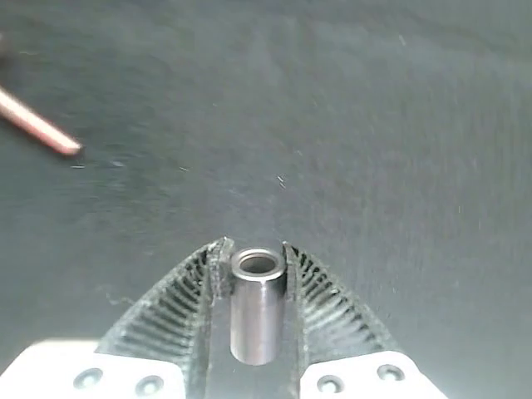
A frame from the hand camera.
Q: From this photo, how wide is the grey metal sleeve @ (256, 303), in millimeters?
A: Probably around 17 millimeters.
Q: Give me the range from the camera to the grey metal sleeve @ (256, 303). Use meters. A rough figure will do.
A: Maybe 0.12 meters.
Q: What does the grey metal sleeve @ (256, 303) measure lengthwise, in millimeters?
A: 39 millimeters or so.
